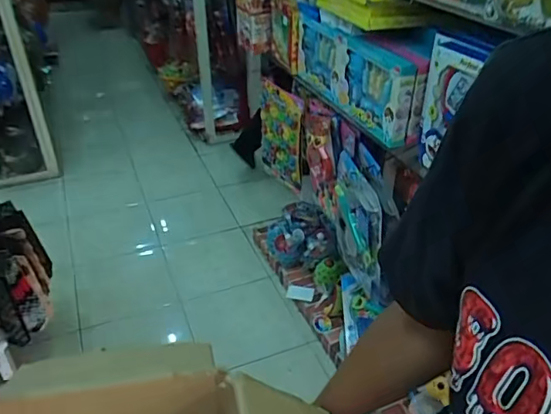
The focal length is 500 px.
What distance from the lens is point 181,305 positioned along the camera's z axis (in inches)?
81.07

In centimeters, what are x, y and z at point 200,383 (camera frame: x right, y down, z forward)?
(-8.7, 20.5, 58.2)

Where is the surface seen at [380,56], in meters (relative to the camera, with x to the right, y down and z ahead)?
(0.243, -0.346, 1.154)

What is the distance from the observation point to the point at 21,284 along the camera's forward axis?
4.999 feet

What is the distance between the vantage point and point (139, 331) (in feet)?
6.628

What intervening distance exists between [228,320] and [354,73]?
109.1cm

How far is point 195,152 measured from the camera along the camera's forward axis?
294.1cm

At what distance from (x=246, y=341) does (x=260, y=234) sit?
52.5 centimetres

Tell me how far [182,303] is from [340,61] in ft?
3.965

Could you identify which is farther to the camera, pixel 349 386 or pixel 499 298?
pixel 349 386

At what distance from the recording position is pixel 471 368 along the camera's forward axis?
1.002 ft

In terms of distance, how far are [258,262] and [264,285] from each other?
0.138m

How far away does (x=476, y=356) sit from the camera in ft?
0.989

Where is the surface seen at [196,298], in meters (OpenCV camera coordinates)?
(-0.325, 0.376, 2.061)

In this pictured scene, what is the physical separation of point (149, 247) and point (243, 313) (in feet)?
2.491

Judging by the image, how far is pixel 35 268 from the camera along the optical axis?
65.28 inches

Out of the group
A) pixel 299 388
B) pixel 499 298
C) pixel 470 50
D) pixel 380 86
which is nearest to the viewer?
pixel 499 298

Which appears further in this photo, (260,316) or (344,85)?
(260,316)

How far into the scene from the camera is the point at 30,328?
1638 millimetres

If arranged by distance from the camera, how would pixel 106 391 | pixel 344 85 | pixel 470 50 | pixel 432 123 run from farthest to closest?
1. pixel 344 85
2. pixel 432 123
3. pixel 470 50
4. pixel 106 391

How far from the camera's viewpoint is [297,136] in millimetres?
1707

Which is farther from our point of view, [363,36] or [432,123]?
[363,36]

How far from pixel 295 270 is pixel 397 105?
1.043m
